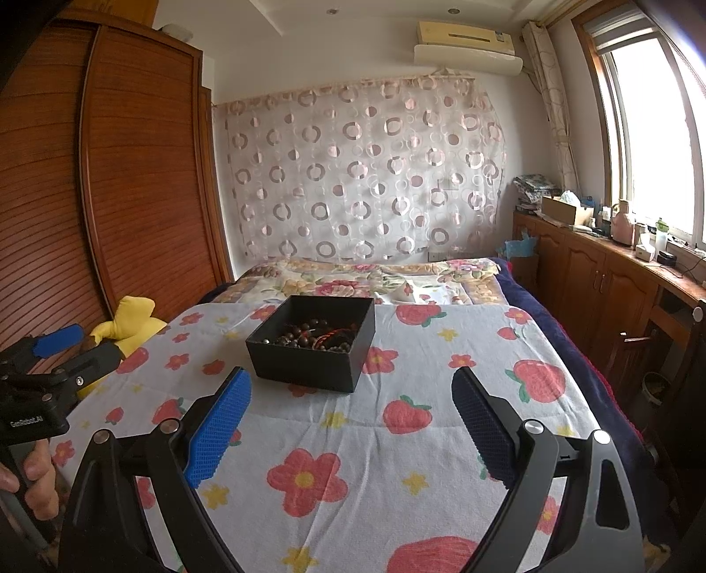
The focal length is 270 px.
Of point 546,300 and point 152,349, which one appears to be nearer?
point 152,349

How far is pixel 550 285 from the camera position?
142.9cm

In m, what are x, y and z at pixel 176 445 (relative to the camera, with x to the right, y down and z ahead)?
(-0.051, 0.043, 0.058)

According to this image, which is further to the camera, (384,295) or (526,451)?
(384,295)

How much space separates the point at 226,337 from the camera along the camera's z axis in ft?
1.349

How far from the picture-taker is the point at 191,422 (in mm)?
69

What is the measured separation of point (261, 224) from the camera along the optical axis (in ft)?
7.165

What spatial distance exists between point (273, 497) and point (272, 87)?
2.510m

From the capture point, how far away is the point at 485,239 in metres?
2.000

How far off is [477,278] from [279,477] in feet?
3.969

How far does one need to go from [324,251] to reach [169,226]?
1.393 metres

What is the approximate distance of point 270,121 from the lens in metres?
1.806

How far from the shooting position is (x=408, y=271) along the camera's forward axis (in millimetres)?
1368

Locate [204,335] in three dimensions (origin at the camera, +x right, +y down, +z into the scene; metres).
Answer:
(-0.259, 0.066, 0.425)

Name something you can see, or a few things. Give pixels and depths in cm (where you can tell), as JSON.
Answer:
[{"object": "black box", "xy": [313, 346]}, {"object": "bed", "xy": [441, 440], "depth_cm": 21.5}]

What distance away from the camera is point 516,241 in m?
1.575

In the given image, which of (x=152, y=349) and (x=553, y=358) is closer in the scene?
(x=553, y=358)

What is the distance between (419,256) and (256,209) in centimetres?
142.9
